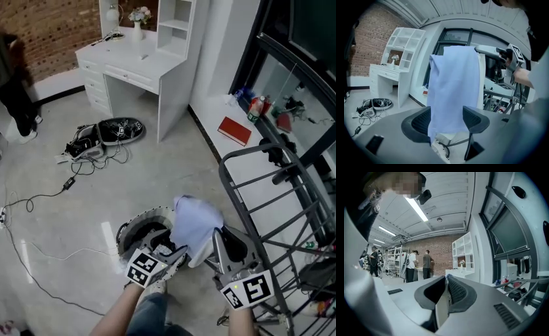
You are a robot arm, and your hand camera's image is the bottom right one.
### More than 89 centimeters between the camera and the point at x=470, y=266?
yes

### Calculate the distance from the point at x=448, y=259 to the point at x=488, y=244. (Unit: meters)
About 1.773 meters apart.

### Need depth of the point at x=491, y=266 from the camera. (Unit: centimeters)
92.2 centimeters.

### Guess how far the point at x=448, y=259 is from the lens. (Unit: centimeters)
236.9 centimeters.

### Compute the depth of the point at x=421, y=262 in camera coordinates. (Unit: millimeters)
Around 2669 millimeters.

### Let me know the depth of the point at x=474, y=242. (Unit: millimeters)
About 1300 millimeters from the camera.

